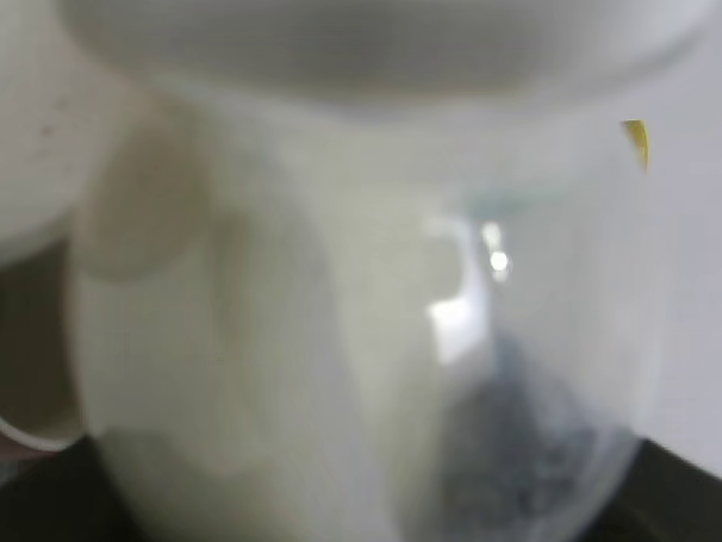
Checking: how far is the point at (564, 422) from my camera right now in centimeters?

8.8 centimetres.

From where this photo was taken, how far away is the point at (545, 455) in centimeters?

8.0 centimetres.

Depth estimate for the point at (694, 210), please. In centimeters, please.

32.8 centimetres.

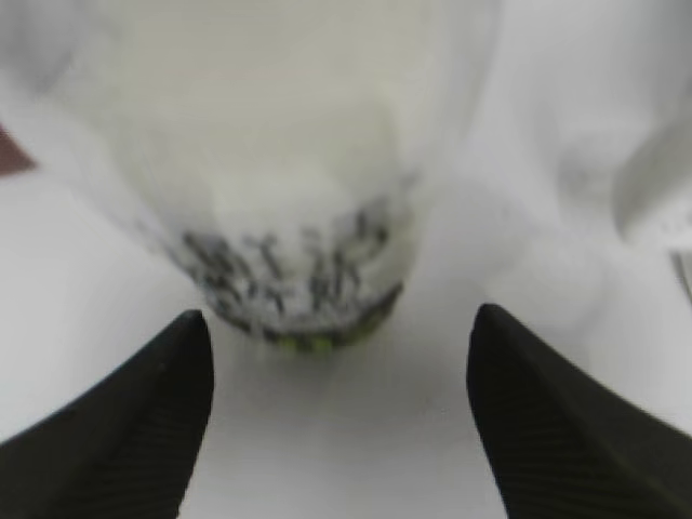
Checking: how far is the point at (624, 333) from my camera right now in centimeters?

12.6 centimetres.

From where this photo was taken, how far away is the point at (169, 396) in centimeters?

9.4 centimetres.

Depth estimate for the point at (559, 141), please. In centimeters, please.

14.4 centimetres.

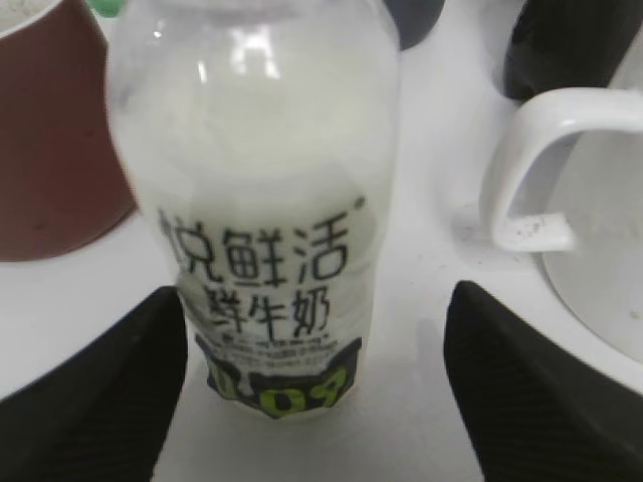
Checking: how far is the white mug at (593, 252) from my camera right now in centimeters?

16.4 centimetres.

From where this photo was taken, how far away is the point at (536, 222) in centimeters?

16.0 centimetres.

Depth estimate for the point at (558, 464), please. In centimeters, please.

7.1 centimetres.

